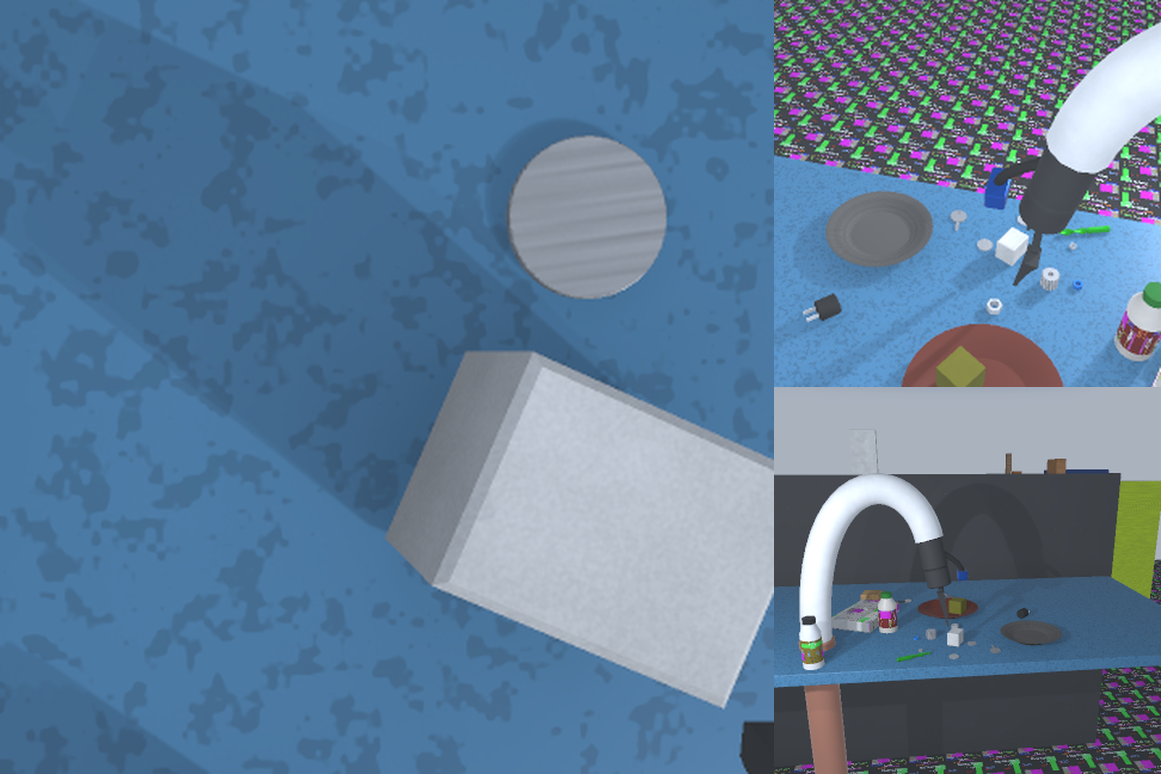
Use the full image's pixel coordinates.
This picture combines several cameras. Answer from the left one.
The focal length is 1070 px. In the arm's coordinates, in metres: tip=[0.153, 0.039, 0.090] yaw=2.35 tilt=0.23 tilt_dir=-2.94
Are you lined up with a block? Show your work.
Block: pixel (600, 521)
Spot straight below the gripper: (274, 620)
Error right in the image ≈ 0.037 m
Error up in the image ≈ 0.021 m
Image right, in the arm's axes = (cos(yaw), sin(yaw)) = (cos(2.35), sin(2.35)) = (-0.703, 0.711)
Image up, in the arm's axes = (-sin(yaw), cos(yaw)) = (-0.711, -0.703)
Move = error right × image right + error up × image up = 0.037 × (-0.703, 0.711) + 0.021 × (-0.711, -0.703) = (-0.041, 0.012) m
New position = tip + move = (0.153, 0.039) + (-0.041, 0.012) = (0.112, 0.051) m
Distance to move = √((-0.041)² + 0.012²) = 0.043 m
Lined up (within 0.02 m)? 0.043 ≥ 0.02, so no
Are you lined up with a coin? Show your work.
Coin: pixel (586, 218)
Spot straight below the gripper: (274, 620)
Error right in the image ≈ 0.047 m
Error up in the image ≈ 0.062 m
Image right, in the arm's axes = (cos(yaw), sin(yaw)) = (cos(2.35), sin(2.35)) = (-0.703, 0.711)
Image up, in the arm's axes = (-sin(yaw), cos(yaw)) = (-0.711, -0.703)
Move = error right × image right + error up × image up = 0.047 × (-0.703, 0.711) + 0.062 × (-0.711, -0.703) = (-0.077, -0.010) m
New position = tip + move = (0.153, 0.039) + (-0.077, -0.010) = (0.076, 0.029) m
Distance to move = √((-0.077)² + (-0.010)²) = 0.078 m
Lined up (within 0.02 m)? 0.078 ≥ 0.02, so no
